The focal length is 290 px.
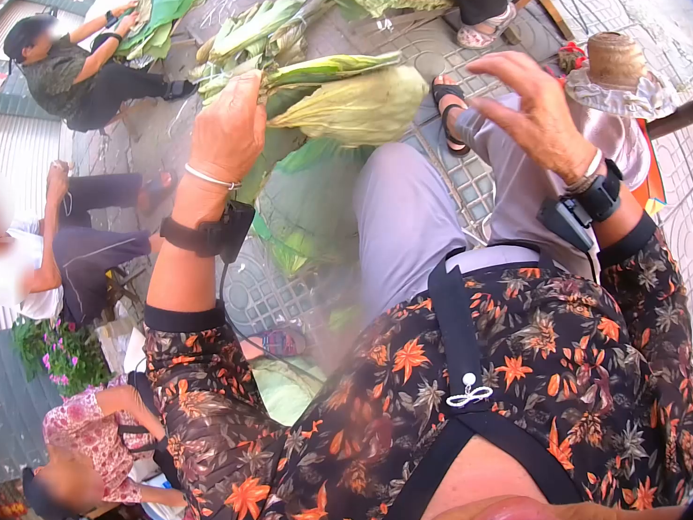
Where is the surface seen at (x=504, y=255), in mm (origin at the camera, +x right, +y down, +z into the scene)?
(195, -4, 316)

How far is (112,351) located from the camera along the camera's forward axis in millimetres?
1066

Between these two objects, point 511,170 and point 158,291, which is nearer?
point 158,291

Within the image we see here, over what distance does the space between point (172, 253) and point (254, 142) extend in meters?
0.138

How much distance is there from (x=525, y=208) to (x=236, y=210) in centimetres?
34.6

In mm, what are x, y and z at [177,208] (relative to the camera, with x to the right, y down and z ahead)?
(-170, -51, 251)

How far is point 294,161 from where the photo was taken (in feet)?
2.397

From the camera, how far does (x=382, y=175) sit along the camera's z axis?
414 millimetres

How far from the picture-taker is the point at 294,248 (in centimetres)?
75.6

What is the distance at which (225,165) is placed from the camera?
0.810ft

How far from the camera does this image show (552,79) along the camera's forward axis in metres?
0.165

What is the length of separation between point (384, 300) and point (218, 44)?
969mm

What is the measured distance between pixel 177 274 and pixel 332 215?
51.4cm

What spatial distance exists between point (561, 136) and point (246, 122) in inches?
11.20

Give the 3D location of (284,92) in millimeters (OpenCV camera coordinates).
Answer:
(-79, -216, 322)

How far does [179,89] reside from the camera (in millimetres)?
917

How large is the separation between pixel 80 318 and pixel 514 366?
122.5cm

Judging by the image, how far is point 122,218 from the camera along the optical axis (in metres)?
1.155

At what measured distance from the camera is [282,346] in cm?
83.2
